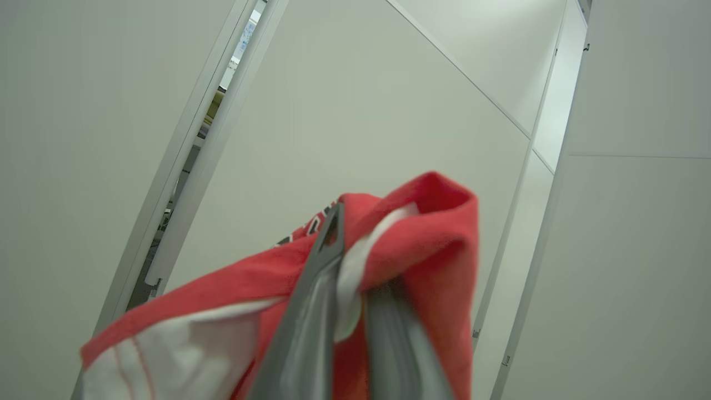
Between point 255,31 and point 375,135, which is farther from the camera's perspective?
point 375,135

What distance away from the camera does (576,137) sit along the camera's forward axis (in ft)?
2.539

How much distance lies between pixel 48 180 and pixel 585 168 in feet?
3.773

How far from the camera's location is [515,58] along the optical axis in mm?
909

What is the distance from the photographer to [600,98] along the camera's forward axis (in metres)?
0.753

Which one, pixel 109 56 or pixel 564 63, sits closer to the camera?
pixel 109 56

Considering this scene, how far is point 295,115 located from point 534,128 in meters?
0.964

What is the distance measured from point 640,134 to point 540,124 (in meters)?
0.394

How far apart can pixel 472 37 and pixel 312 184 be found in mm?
645

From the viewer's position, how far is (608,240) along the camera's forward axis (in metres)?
0.694

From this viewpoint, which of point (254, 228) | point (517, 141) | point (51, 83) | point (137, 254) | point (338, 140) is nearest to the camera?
point (51, 83)

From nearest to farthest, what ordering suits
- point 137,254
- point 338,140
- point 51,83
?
1. point 51,83
2. point 137,254
3. point 338,140

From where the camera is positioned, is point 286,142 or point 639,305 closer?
point 286,142

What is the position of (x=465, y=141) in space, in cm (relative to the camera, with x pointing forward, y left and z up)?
(85.3, -35.7, 18.1)

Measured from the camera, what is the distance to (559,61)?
1.068m

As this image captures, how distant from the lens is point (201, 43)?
0.437 m

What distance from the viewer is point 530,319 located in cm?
80.6

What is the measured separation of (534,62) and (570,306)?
0.844 m

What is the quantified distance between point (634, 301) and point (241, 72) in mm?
1016

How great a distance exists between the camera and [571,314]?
0.727m

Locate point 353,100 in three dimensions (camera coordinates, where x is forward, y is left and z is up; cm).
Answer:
(60.6, -0.2, 21.9)

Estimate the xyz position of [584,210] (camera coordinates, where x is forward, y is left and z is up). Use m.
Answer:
(0.740, -0.649, -0.032)

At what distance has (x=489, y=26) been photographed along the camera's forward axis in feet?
2.647
